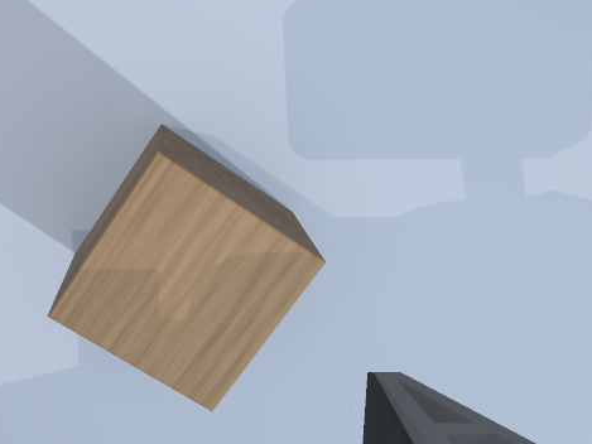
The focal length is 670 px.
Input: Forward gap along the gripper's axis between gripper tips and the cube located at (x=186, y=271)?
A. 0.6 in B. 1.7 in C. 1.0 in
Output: B. 1.7 in
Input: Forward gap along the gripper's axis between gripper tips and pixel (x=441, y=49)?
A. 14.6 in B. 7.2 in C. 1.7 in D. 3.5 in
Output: D. 3.5 in
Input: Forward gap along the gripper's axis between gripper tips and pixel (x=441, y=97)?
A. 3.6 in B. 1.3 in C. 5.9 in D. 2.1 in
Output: A. 3.6 in
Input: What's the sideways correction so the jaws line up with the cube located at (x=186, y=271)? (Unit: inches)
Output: 0.3 in to the right
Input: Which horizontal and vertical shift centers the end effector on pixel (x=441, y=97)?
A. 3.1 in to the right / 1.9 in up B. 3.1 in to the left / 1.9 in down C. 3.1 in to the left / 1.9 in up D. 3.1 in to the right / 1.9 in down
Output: A. 3.1 in to the right / 1.9 in up
